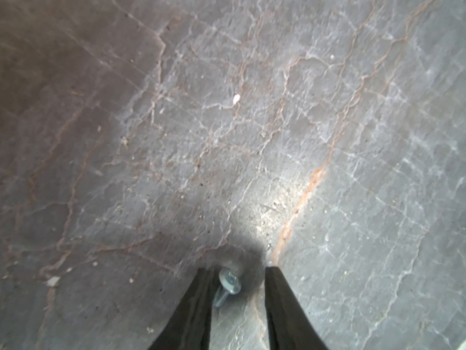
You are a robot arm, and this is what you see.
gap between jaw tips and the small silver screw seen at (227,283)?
Roughly 4 millimeters.

